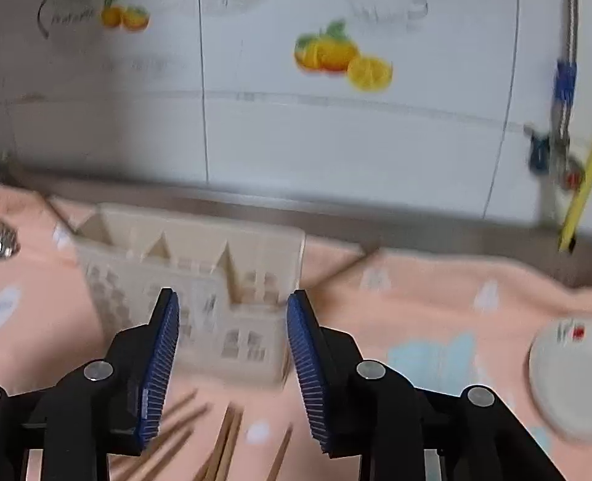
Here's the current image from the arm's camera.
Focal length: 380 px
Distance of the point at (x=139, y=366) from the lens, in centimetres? The point at (x=139, y=366) sits about 7.7 centimetres away.
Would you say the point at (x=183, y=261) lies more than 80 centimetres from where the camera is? no
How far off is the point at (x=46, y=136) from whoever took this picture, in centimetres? Its depth is about 43.1 centimetres.
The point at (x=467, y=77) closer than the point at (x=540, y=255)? yes
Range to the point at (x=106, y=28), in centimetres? Close to 34.1 centimetres.
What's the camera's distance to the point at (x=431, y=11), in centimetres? Around 29.9 centimetres.
